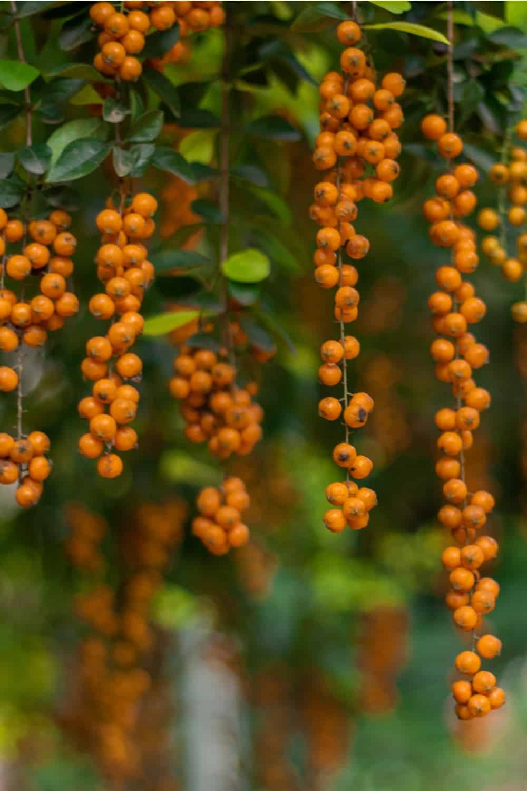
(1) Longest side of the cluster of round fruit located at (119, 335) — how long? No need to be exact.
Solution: around 110 mm
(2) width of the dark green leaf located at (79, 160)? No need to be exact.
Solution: around 14 mm
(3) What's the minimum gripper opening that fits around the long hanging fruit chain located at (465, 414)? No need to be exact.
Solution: around 21 mm
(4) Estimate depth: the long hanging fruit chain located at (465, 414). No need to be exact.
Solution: around 525 mm
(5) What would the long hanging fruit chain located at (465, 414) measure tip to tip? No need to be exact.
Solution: around 279 mm
